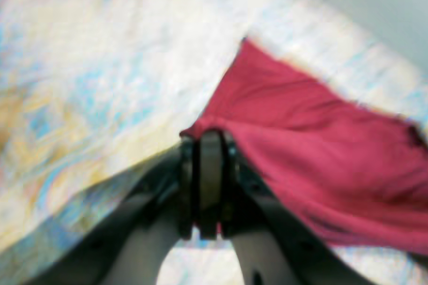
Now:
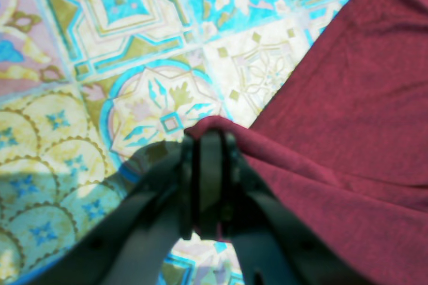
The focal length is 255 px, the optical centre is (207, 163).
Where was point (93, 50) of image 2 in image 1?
[16, 173]
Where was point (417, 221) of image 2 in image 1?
hidden
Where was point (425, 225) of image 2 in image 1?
hidden
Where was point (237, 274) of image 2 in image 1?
out of view
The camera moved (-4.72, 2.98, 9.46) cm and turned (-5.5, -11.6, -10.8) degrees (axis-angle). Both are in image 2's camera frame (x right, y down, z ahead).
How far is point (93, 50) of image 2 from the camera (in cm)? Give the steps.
Same point in image 1: (16, 173)
Lens distortion: small
Corrected for the turn = (16, 173) rotated by (5.5, 11.6, 10.8) degrees = (89, 121)
Parallax in y = 121 - 50 = 71 px
Pixels from centre = 121 - 163 = -42 px
Depth = (focal length * move down - pixels from centre * move ahead) / parallax = (255 * 2.98 - (-42) * 9.46) / 71 = (759.9 - (-397.32)) / 71 = 1157.22 / 71 = 16.3 cm
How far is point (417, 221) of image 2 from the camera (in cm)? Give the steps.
Same point in image 1: hidden, so can't triangulate
Depth by eye: about 20.7 cm
